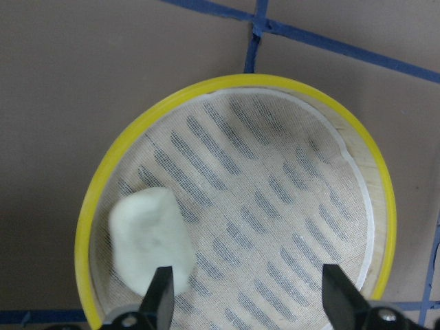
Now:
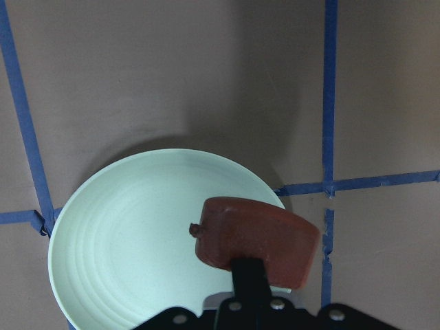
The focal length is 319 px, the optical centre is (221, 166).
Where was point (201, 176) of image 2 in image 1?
out of view
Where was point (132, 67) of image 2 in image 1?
out of view
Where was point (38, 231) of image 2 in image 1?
out of view
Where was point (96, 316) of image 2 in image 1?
out of view
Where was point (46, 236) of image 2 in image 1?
out of view
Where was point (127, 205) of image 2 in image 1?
out of view
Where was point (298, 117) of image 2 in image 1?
out of view
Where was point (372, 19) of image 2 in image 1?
out of view
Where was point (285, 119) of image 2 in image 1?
out of view
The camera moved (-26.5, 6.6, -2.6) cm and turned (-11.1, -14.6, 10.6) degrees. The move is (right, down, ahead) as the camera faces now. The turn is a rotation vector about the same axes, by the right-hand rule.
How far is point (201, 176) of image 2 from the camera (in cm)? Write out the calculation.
Match in image 1: out of view, so can't triangulate
Depth: about 26.3 cm
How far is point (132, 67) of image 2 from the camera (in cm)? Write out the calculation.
Match in image 1: out of view, so can't triangulate
Depth: about 24.3 cm
